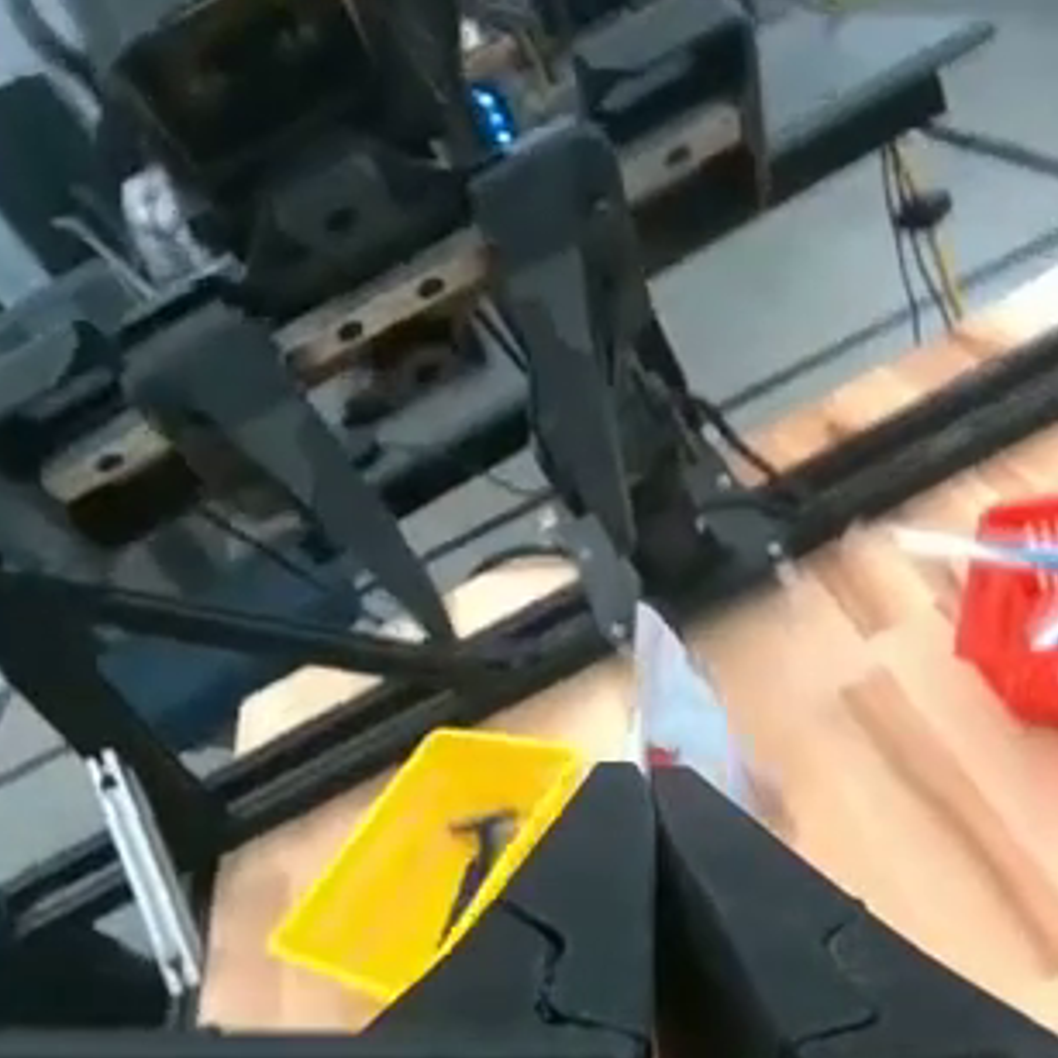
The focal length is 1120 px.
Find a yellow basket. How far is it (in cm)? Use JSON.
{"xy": [360, 935], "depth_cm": 57.7}
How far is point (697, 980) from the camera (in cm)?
8.0
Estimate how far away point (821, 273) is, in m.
3.104
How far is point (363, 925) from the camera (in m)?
0.581
